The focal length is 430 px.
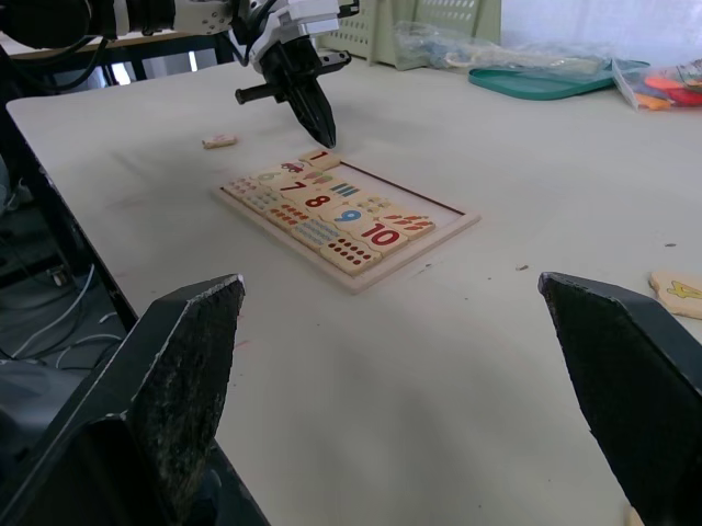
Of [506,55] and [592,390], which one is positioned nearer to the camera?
[592,390]

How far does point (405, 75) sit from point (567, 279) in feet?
2.234

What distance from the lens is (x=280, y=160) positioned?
17.03 inches

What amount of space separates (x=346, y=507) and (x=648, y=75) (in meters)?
0.656

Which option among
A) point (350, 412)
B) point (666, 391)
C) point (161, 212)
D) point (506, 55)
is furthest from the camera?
point (506, 55)

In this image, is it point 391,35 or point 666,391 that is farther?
point 391,35

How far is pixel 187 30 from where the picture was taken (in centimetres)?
42.3

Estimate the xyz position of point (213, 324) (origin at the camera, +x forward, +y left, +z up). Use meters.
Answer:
(0.085, 0.028, -0.013)

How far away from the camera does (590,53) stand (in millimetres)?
627

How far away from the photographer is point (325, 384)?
0.206m

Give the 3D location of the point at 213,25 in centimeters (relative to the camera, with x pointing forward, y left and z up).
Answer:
(43.4, 14.2, 24.2)

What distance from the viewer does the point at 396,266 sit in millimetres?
278

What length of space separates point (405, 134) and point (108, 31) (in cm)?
30.0

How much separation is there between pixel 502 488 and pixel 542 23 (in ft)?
2.970

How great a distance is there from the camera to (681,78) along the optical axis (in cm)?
53.2

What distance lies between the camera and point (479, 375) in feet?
0.675

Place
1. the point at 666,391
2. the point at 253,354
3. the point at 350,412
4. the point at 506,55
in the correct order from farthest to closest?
the point at 506,55
the point at 253,354
the point at 350,412
the point at 666,391

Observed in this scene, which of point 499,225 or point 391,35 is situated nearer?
point 499,225

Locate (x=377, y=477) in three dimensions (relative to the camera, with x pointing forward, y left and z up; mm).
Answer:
(168, -10, -85)

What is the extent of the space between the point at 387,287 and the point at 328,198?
0.119 meters

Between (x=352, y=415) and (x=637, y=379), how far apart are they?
0.465 feet

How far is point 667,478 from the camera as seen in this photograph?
0.061 metres

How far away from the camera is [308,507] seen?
160 mm
